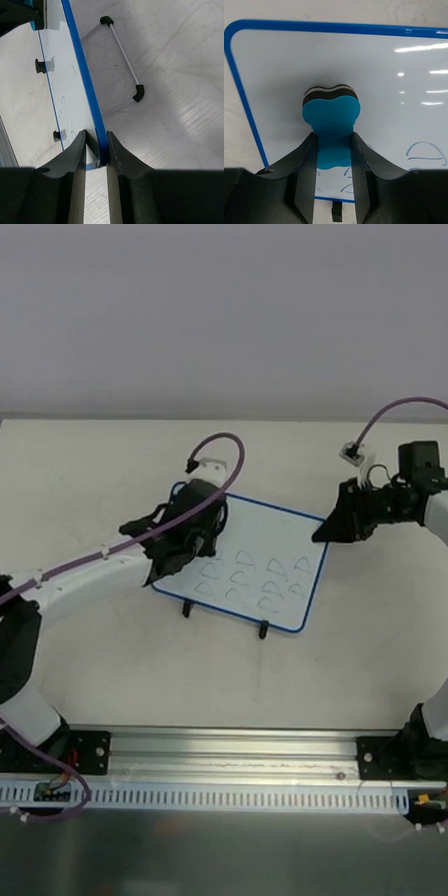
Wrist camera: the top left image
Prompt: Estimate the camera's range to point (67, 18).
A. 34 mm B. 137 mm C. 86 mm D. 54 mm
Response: B.

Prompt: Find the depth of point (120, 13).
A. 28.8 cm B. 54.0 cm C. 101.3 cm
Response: A.

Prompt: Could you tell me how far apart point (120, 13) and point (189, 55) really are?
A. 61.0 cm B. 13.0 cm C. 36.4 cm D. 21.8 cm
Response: B.

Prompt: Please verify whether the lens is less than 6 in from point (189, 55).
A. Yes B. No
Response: B.

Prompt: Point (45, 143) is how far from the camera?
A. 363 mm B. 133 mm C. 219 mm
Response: A.

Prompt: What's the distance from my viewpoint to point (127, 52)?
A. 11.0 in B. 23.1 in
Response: A.

